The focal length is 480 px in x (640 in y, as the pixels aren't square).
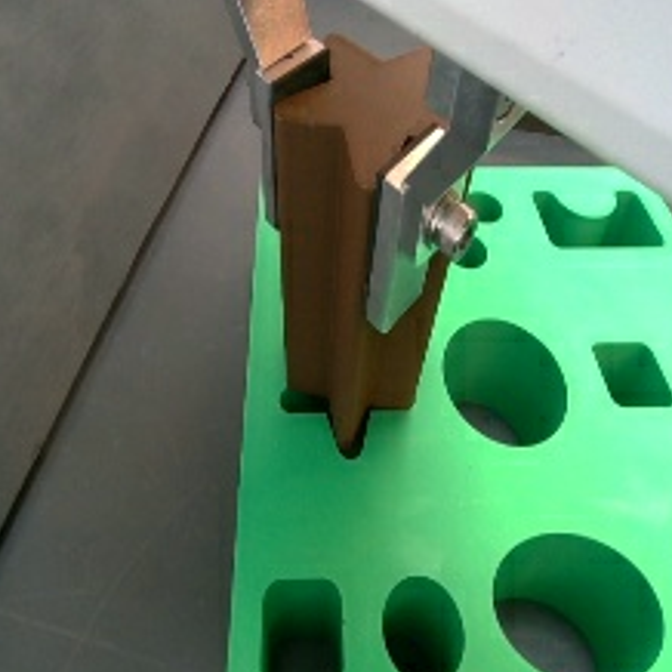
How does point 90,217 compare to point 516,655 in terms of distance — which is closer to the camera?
point 516,655

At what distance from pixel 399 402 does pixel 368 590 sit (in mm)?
57

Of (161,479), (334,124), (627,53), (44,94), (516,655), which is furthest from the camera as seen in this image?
(44,94)

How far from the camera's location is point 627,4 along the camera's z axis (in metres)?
0.063

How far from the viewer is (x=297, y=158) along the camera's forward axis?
0.129 m

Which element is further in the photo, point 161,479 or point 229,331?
point 229,331

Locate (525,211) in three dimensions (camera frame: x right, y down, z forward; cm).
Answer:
(10.4, -5.2, 27.2)

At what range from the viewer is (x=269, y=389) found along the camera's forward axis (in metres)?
0.204

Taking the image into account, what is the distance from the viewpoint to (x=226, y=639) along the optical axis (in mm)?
199

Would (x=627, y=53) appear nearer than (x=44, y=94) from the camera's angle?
Yes

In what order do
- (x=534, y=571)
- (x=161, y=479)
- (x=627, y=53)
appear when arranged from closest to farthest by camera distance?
(x=627, y=53) < (x=534, y=571) < (x=161, y=479)

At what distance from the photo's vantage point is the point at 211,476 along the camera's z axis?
23.7 cm

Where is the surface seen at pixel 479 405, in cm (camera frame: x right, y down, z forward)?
(7.6, 2.8, 26.1)

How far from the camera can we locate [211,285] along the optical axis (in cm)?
30.6

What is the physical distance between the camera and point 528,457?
0.630ft

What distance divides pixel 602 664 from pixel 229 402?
0.624 ft

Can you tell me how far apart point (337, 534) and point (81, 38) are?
0.300 m

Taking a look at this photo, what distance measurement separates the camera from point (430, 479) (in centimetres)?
18.5

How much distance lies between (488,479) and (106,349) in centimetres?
21.5

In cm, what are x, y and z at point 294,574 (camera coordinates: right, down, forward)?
(-1.4, 6.2, 16.5)

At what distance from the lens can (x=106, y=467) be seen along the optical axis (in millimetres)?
237

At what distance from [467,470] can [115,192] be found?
0.251 metres

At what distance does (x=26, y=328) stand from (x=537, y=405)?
0.260 meters
